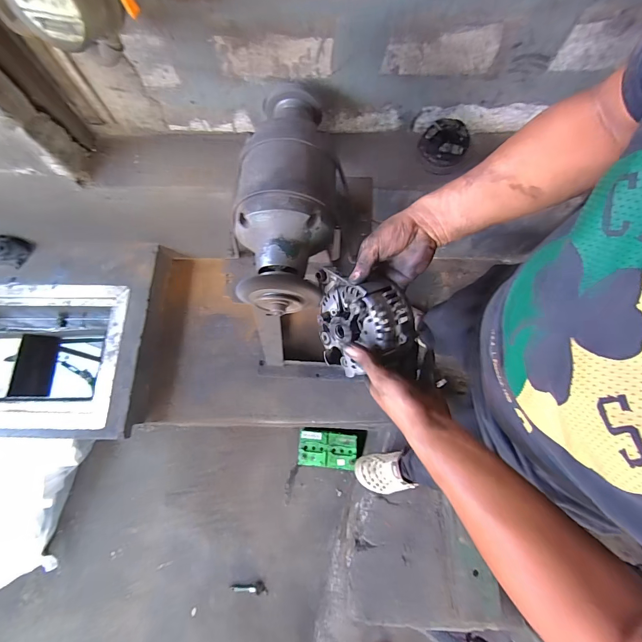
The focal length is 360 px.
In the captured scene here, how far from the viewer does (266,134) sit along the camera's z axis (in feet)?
1.739

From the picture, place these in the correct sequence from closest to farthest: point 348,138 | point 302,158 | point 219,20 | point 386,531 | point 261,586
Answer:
1. point 302,158
2. point 219,20
3. point 348,138
4. point 386,531
5. point 261,586

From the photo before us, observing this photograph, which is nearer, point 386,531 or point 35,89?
point 35,89

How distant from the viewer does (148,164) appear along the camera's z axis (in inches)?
42.49

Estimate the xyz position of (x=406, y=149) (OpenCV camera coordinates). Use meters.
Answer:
(0.257, -0.526, 1.052)

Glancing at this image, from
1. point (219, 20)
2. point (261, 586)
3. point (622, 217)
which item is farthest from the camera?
point (261, 586)

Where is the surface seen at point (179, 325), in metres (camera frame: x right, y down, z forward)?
(-0.575, 0.010, 1.417)

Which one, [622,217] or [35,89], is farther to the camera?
[35,89]

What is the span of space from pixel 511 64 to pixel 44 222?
5.150 ft

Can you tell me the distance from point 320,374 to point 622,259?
1.207m

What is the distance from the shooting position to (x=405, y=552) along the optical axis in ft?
4.092

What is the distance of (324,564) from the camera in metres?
1.914

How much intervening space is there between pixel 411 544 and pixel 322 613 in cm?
92.4

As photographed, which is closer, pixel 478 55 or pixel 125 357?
pixel 478 55

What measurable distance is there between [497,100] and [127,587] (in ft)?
8.802

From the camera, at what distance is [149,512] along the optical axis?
1998 mm

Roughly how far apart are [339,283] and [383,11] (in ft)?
2.240

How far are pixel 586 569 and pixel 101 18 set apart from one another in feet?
3.163

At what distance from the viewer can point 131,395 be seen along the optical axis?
4.244 ft

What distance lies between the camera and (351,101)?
956 millimetres

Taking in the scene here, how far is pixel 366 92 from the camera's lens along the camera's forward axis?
933 millimetres

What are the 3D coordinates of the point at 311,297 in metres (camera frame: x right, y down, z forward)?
(-0.015, -0.039, 0.530)

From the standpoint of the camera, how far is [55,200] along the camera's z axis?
3.685 feet
